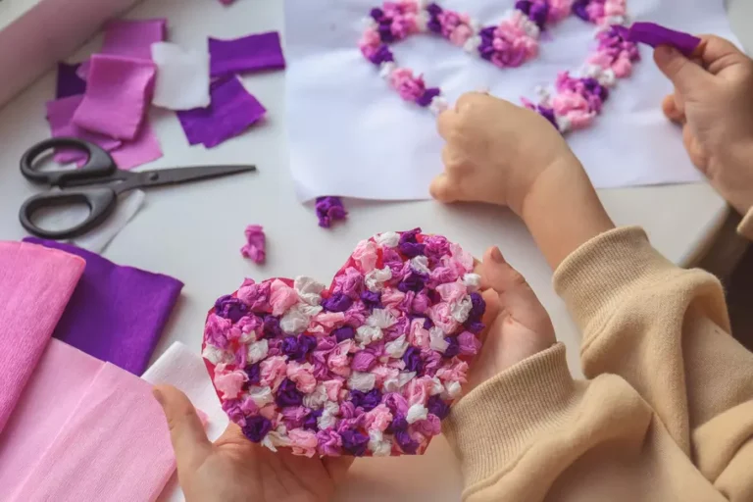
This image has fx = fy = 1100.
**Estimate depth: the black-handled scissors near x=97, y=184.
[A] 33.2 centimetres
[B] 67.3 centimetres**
[B]

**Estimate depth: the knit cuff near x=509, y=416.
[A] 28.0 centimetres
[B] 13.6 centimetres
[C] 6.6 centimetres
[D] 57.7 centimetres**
[D]

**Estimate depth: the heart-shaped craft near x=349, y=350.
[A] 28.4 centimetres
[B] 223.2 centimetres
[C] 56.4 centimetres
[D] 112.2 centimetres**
[C]

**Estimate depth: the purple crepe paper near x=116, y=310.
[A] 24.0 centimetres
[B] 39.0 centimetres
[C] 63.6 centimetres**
[C]

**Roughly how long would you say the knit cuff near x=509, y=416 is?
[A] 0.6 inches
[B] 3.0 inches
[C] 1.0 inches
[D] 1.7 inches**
[B]

